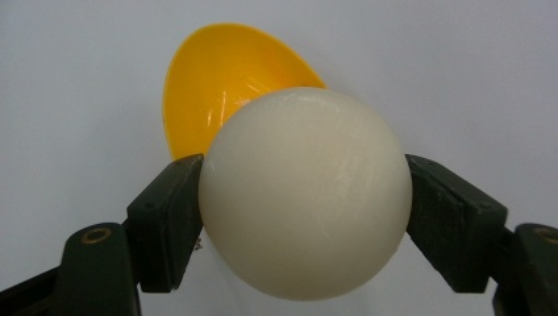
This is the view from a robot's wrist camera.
- closer to viewer the white ball at (305,191) vs the bowl at (217,79): white ball
- camera range to point (350,178) (inches): 3
- depth separation point (378,150) to point (302,28) (inches): 4
